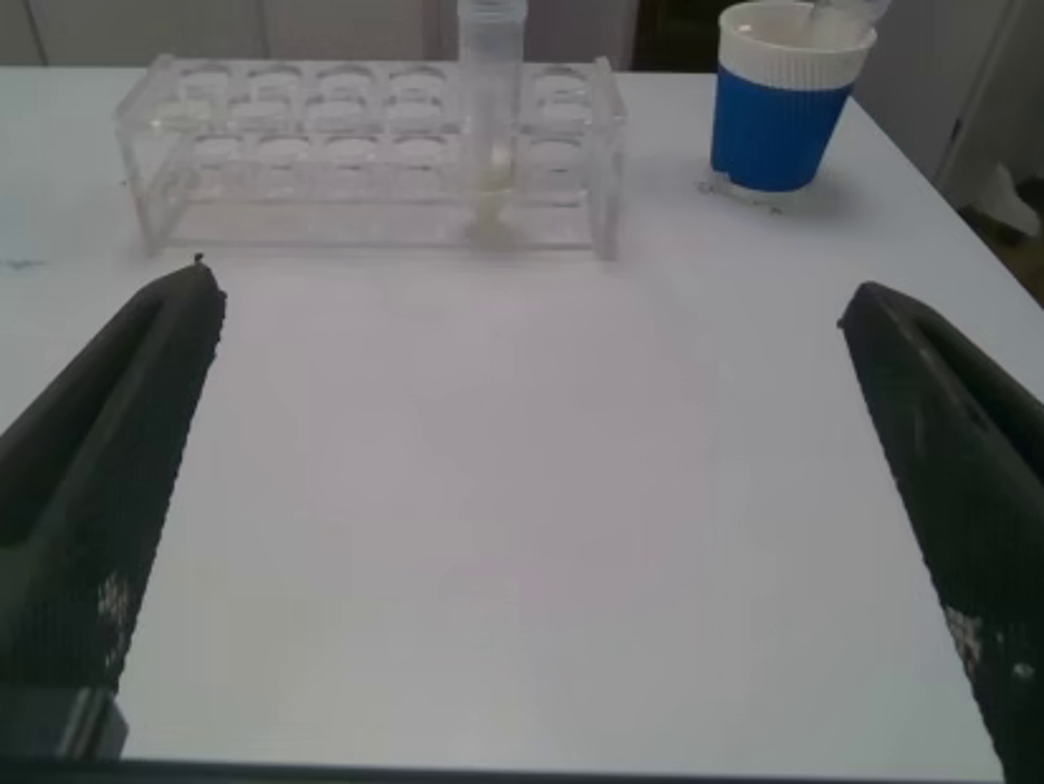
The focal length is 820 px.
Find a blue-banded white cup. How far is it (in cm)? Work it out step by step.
Location: (787, 79)
Endpoints: (786, 191), (800, 4)
Span in pixels = sqrt((800 - 786)**2 + (191 - 4)**2) = 188 px
Real span ~ 10.0 cm
Depth = focal length * real span / span in pixels = 820 * 10.0 / 188 = 43.6 cm
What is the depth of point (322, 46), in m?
1.27
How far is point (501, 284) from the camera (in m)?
0.39
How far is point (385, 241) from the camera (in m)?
0.42
